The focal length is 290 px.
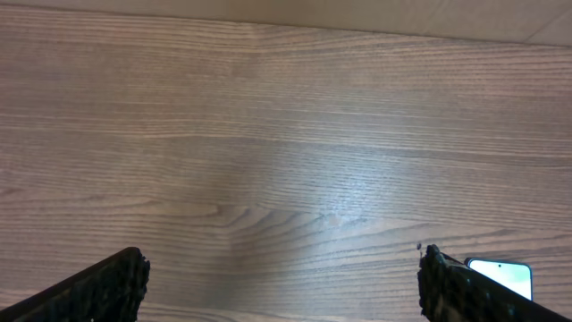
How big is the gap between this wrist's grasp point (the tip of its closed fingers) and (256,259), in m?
0.28

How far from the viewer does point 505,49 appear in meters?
0.40

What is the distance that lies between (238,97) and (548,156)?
41.5 centimetres

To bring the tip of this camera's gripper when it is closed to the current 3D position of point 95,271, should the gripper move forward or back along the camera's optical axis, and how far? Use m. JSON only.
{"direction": "back", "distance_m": 0.021}

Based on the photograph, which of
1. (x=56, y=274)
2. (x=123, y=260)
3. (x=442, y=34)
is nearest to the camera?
(x=123, y=260)

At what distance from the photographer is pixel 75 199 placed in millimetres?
367

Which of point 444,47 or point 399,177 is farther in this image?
point 444,47

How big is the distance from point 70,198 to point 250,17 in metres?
0.34

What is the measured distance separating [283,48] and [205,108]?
0.444 feet

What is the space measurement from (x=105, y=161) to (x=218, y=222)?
16.8cm

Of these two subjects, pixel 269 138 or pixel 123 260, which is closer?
pixel 123 260

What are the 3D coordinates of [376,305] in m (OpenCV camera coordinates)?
(0.108, 0.174, 0.348)

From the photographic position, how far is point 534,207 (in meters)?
0.37

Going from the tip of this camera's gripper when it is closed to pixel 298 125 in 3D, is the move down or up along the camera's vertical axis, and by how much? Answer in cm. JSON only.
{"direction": "up", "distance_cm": 8.1}

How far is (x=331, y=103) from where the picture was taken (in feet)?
1.27

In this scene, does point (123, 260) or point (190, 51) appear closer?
point (123, 260)

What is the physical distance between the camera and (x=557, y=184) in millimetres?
370

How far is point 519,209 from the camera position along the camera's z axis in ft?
1.20

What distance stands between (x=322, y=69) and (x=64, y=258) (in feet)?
1.34

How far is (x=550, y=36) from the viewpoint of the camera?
1.261 ft

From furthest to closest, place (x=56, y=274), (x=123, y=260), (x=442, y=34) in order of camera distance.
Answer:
(x=442, y=34) > (x=56, y=274) > (x=123, y=260)

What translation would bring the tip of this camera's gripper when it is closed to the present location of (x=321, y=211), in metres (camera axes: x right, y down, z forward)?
(0.044, 0.029, 0.270)

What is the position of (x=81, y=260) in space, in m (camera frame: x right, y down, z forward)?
(-0.254, 0.123, 0.356)

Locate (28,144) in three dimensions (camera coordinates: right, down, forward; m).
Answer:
(-0.341, -0.022, 0.379)

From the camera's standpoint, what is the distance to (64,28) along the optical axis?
1.328 feet

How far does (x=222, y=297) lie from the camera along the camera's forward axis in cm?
34.9

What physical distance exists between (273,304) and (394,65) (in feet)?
1.14
